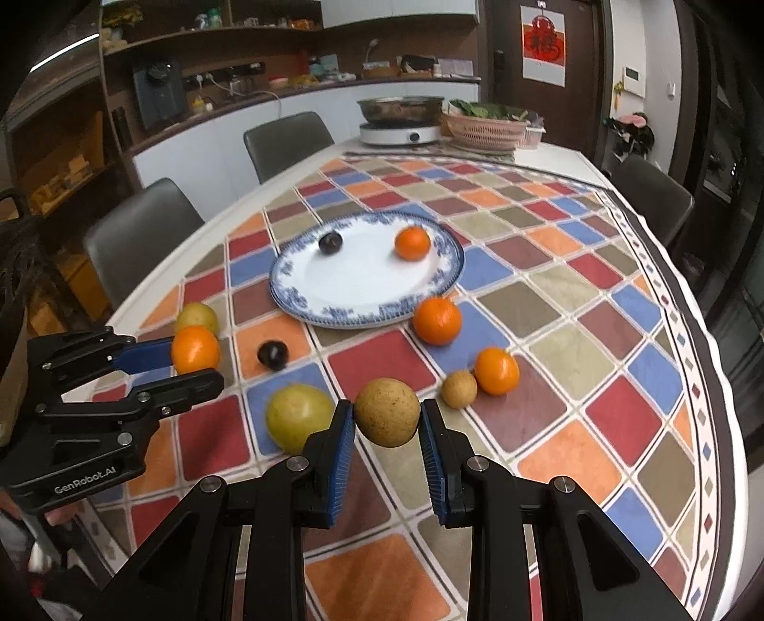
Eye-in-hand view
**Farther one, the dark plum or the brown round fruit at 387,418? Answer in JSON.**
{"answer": "dark plum"}

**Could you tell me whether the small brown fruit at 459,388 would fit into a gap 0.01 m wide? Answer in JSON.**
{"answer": false}

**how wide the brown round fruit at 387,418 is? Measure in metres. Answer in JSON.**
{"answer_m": 0.025}

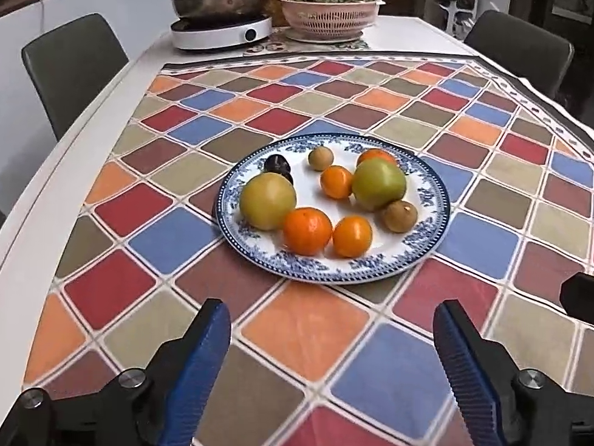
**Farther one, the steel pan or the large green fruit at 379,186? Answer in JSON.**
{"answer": "steel pan"}

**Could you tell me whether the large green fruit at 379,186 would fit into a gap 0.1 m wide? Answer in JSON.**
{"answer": true}

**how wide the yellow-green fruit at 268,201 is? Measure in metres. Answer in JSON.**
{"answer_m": 0.043}

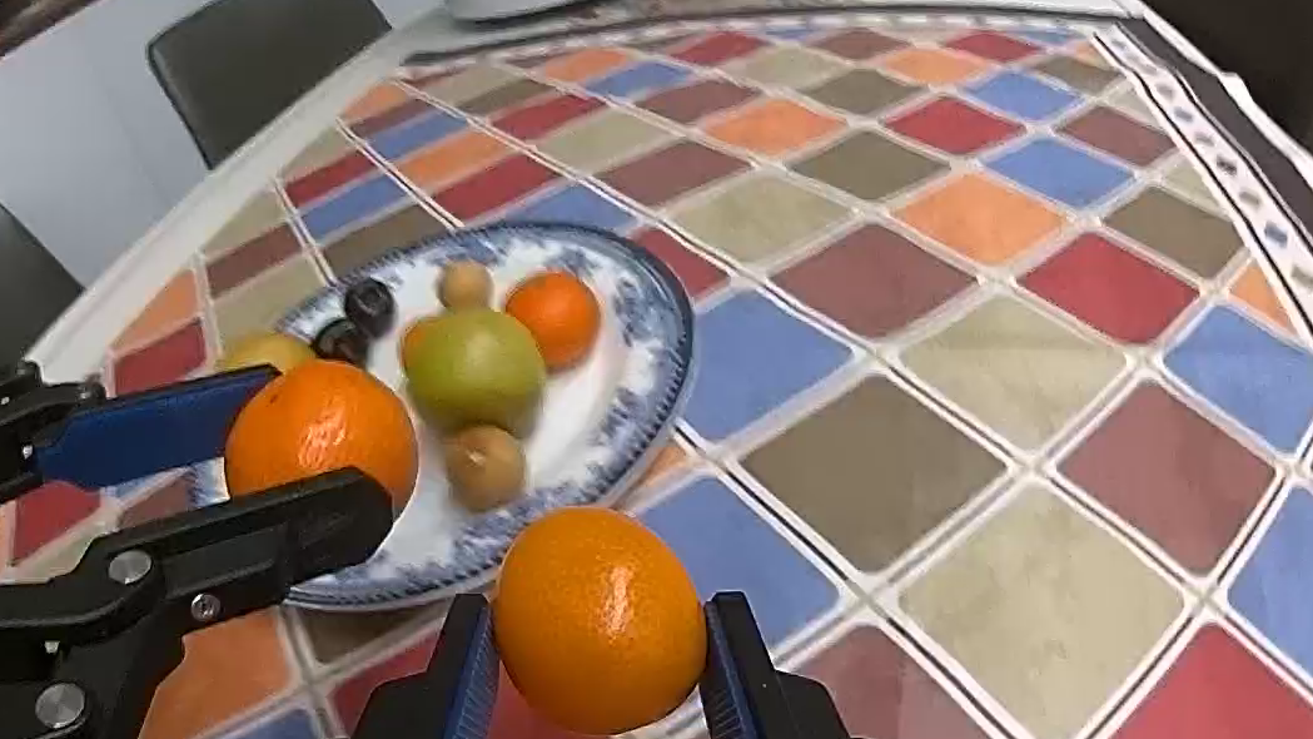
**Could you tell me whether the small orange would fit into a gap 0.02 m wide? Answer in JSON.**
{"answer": false}

